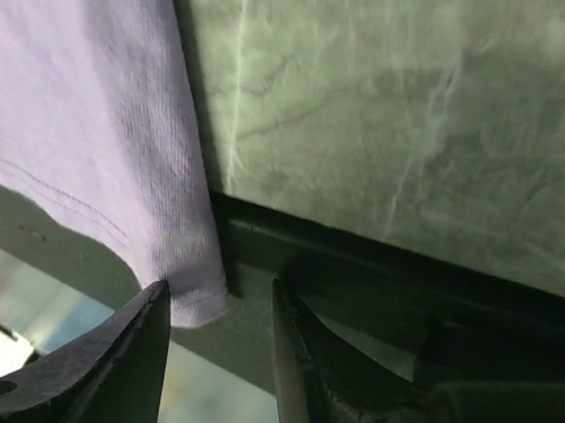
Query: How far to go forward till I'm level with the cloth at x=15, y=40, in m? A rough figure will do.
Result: Looks like 0.04 m.
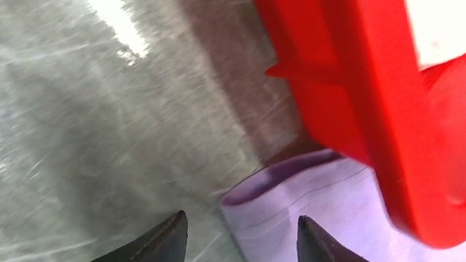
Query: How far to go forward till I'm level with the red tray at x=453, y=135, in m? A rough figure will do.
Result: Looks like 0.02 m.
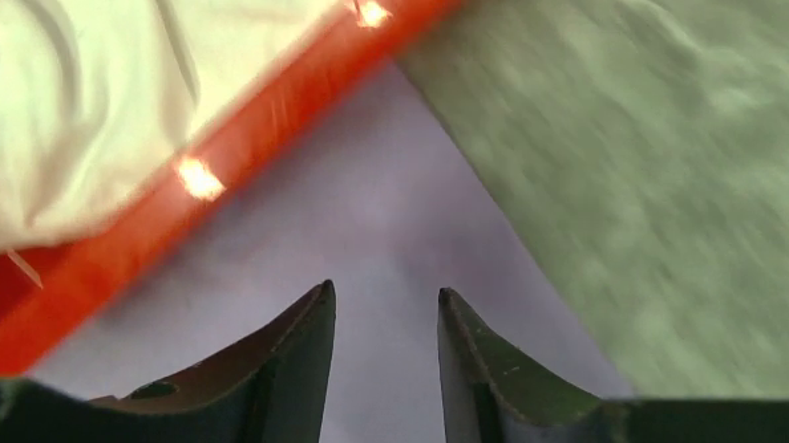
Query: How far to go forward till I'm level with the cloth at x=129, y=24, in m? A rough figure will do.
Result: Looks like 0.07 m.
